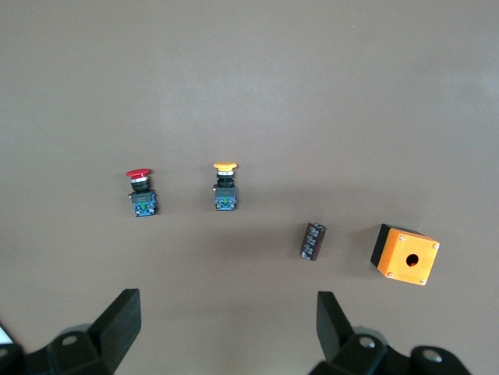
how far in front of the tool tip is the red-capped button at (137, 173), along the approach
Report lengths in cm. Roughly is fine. The red-capped button at (137, 173): 34 cm.
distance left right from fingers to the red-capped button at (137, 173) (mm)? Maybe 172 mm to the left.
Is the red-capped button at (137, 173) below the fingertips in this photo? No.
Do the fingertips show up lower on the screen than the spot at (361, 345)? No.
